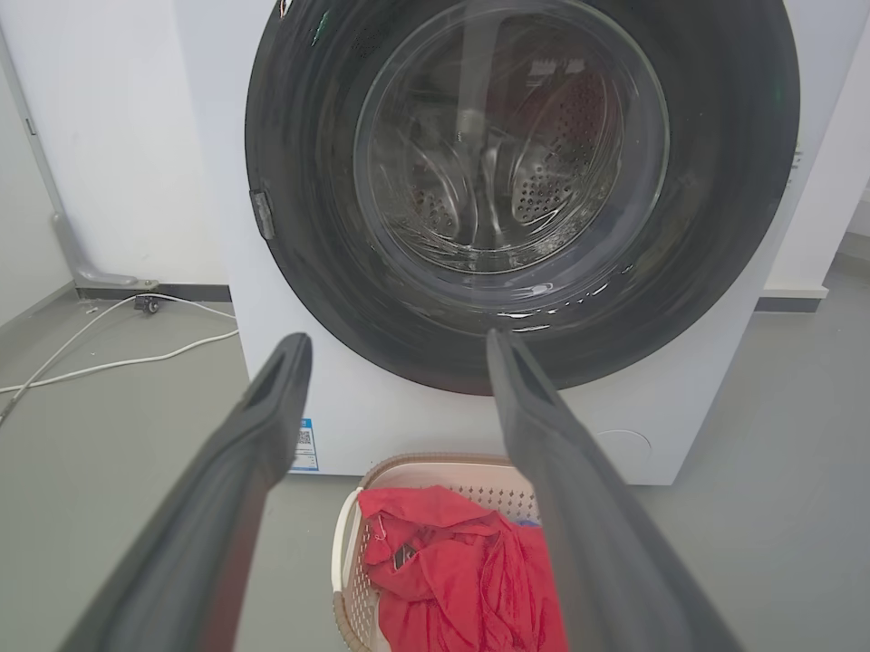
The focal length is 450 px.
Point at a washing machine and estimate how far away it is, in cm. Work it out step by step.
Pixel: (514, 166)
Edge pixels: (219, 242), (779, 242)
Apparent size = 779 - 219 = 560 px
Actual size ~ 60.1 cm
Distance from the camera = focal length * actual size / apparent size = 450 * 60.1 / 560 = 48.3 cm
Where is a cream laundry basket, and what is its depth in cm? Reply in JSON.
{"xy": [481, 476], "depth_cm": 55.9}
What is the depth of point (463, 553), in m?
0.485
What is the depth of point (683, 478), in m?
0.704
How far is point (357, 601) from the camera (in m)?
0.439
